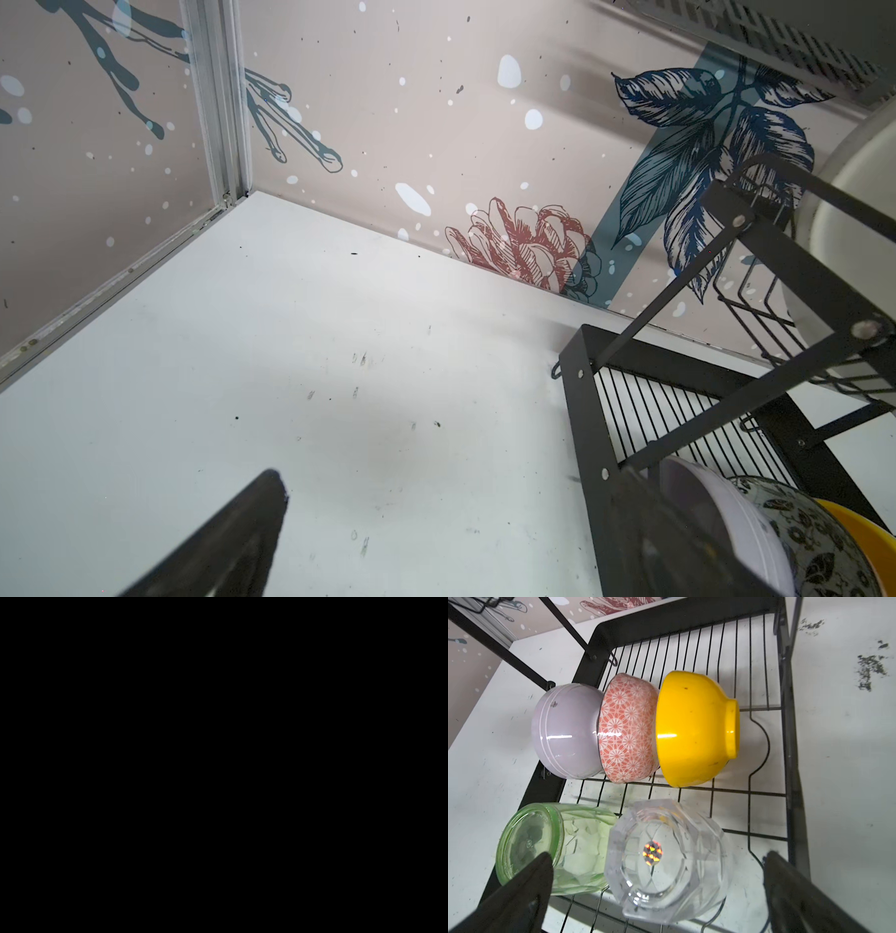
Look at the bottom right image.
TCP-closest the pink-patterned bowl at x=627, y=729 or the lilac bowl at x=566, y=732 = pink-patterned bowl
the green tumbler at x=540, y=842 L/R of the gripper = left
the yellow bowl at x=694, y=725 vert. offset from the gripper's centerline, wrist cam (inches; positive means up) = +0.9
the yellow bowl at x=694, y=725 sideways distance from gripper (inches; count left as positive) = -1.2
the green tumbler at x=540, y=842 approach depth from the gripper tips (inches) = 2.3
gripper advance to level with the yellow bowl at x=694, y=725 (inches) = 3.7
